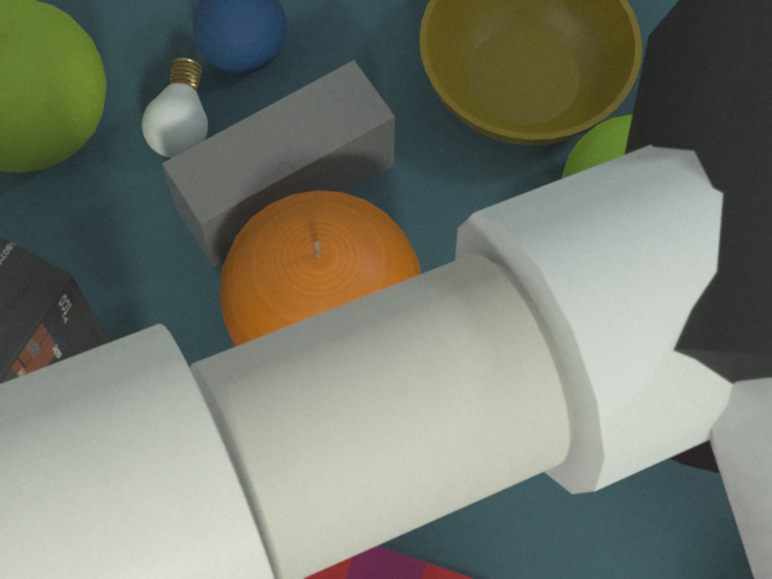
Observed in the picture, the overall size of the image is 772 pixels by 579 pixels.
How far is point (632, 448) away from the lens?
0.844ft

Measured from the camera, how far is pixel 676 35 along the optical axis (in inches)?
11.50

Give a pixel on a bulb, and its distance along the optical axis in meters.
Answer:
(176,112), 0.573 meters

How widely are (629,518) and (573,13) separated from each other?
23.6 centimetres

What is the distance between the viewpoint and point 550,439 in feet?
0.84

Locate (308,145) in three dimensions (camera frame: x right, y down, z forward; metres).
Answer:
(-0.032, -0.060, 0.548)

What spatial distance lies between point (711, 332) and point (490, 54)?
384 millimetres

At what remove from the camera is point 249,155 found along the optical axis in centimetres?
54.6

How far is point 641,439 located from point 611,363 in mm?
19

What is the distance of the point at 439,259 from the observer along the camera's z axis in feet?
1.90

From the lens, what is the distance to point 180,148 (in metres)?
0.58

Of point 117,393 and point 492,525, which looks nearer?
point 117,393

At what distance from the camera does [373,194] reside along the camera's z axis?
1.937 feet

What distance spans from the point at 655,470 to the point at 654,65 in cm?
27.9

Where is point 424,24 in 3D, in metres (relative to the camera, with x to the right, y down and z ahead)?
(0.017, -0.118, 0.586)

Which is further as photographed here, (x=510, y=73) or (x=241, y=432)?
(x=510, y=73)

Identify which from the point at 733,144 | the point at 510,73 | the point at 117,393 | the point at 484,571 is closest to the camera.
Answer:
the point at 117,393

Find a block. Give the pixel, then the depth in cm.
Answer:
(283, 156), 54.6 cm

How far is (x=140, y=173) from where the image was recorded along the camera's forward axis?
23.36 inches
